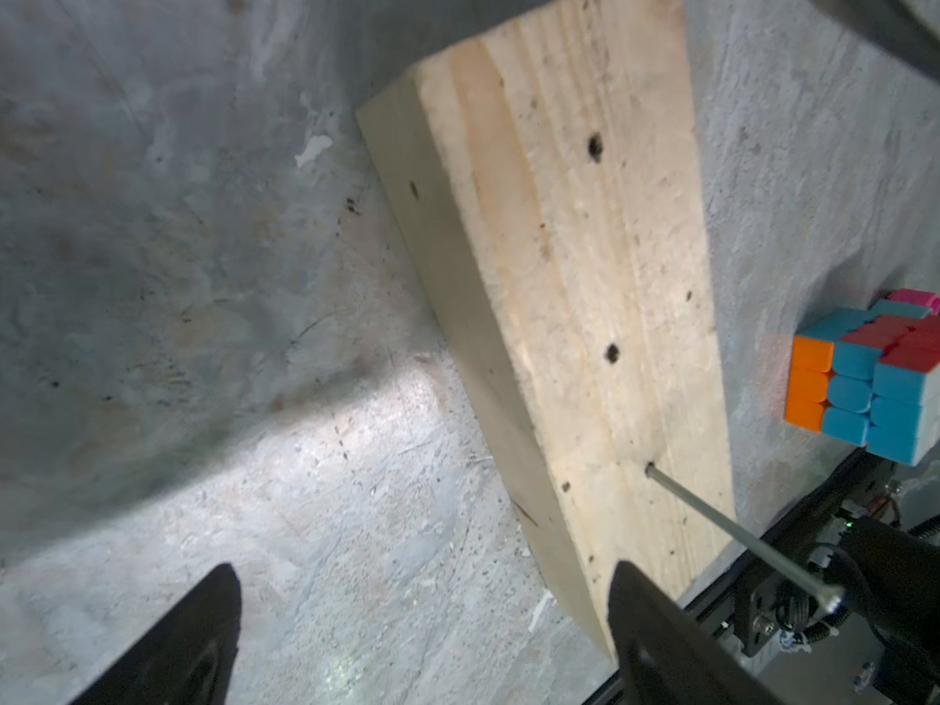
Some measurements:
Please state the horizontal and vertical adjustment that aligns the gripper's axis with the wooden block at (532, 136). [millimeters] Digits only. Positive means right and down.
[+25, -84]

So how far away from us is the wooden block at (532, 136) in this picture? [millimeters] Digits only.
94

